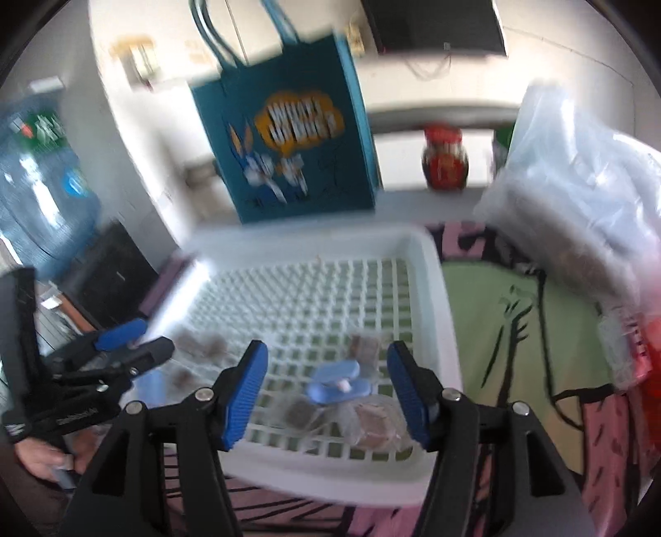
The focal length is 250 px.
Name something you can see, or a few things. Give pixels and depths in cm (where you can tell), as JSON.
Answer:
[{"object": "clear plastic sack", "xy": [578, 173]}, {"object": "red jar", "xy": [445, 157], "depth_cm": 34.0}]

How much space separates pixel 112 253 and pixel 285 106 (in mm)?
447

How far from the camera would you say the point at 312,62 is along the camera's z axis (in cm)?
25.7

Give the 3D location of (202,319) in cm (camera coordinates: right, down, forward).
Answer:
(-15.1, 4.8, 27.9)

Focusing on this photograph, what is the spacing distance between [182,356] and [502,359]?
0.292 meters

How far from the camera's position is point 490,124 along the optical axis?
0.317m

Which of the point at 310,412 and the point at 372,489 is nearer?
the point at 372,489

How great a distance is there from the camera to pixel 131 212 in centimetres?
44.4

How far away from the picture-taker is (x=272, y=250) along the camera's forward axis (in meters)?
0.311

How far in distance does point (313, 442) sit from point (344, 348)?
8.2cm

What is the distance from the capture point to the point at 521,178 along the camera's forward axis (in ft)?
0.739

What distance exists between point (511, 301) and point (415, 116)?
1.133ft

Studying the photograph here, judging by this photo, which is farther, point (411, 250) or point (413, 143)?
point (413, 143)

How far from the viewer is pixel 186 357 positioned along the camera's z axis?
215 mm

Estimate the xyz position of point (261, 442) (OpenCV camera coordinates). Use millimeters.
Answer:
(-50, 122, 157)

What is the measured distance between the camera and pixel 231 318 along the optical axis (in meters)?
0.267

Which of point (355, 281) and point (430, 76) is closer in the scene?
point (355, 281)

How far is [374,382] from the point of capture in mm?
173
